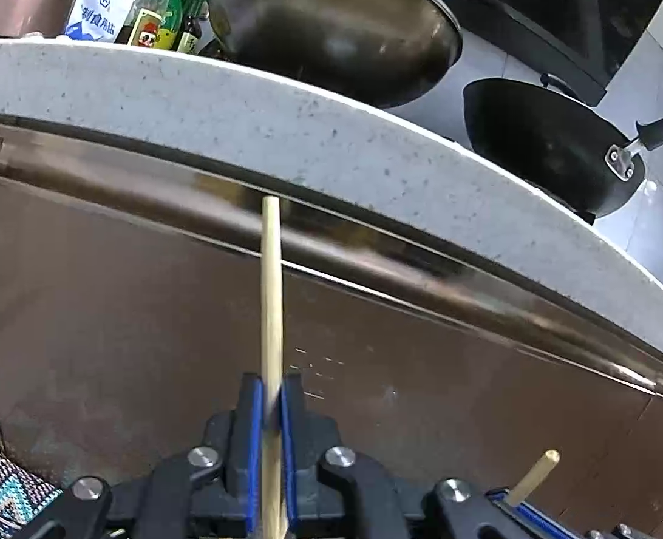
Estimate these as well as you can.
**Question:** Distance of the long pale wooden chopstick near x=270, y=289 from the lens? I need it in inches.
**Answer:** The distance from the camera to the long pale wooden chopstick near x=270, y=289 comes out to 4.7 inches.

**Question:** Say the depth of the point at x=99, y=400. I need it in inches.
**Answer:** The distance from the camera to the point at x=99, y=400 comes out to 7.5 inches.

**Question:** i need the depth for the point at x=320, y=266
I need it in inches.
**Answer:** The distance between the lens and the point at x=320, y=266 is 6.9 inches.

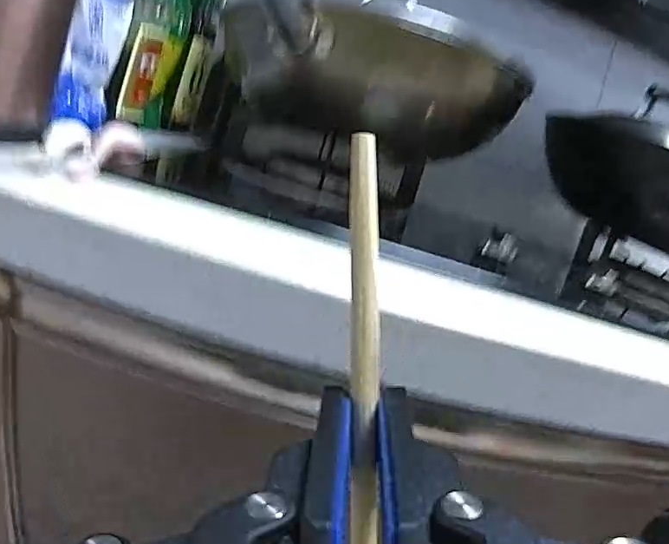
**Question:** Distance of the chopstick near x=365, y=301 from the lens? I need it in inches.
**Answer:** The distance from the camera to the chopstick near x=365, y=301 comes out to 4.7 inches.

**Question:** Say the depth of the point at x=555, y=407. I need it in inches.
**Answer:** The distance from the camera to the point at x=555, y=407 comes out to 10.7 inches.

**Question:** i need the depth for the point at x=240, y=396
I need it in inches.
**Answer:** The distance between the lens and the point at x=240, y=396 is 11.1 inches.

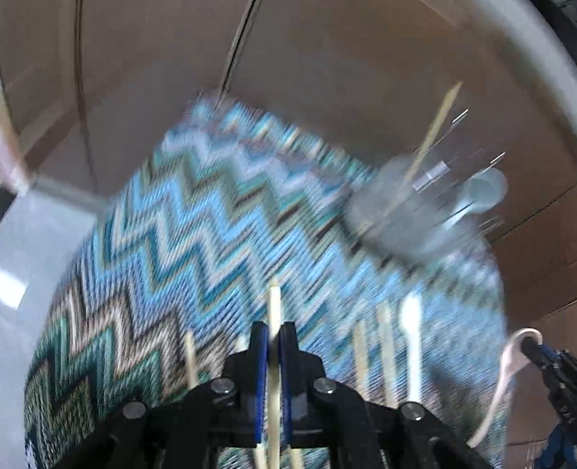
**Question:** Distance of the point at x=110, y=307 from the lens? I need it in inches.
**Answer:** The distance from the camera to the point at x=110, y=307 comes out to 7.1 inches.

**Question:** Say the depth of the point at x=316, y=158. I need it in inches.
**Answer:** The distance from the camera to the point at x=316, y=158 comes out to 14.5 inches.

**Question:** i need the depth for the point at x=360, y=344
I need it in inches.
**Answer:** The distance between the lens and the point at x=360, y=344 is 10.2 inches.

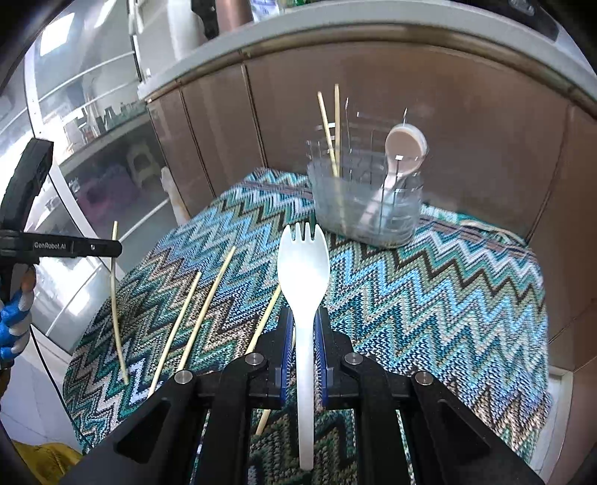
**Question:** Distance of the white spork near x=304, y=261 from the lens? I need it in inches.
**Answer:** The distance from the camera to the white spork near x=304, y=261 comes out to 4.7 inches.

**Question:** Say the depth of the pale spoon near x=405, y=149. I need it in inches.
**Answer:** The distance from the camera to the pale spoon near x=405, y=149 comes out to 8.2 inches.

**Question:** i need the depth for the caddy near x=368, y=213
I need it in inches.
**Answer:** The distance between the lens and the caddy near x=368, y=213 is 10.2 inches.

